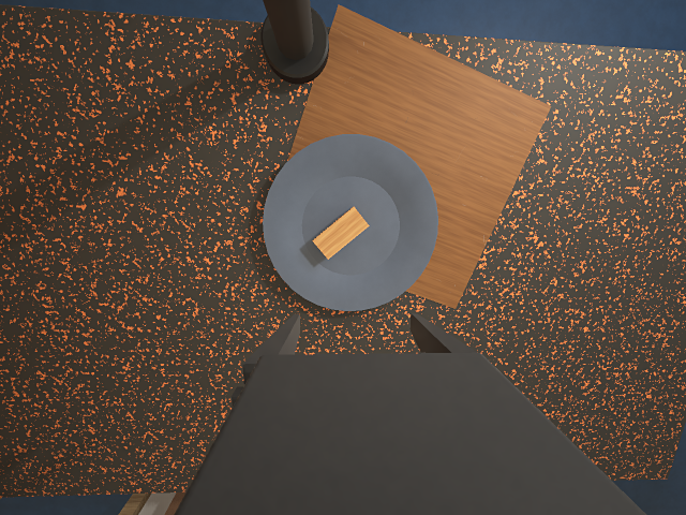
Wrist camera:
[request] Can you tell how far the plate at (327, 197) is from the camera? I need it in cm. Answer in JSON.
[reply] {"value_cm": 39.5}
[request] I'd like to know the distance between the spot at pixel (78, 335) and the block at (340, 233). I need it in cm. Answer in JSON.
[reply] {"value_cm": 46.2}
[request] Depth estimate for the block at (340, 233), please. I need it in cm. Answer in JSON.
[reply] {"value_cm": 38.7}
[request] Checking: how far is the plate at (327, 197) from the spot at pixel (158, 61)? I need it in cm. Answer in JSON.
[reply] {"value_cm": 29.6}
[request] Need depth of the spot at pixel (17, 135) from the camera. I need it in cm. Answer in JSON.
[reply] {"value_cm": 36.3}
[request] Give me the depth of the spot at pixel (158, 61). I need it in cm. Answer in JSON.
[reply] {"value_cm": 35.5}
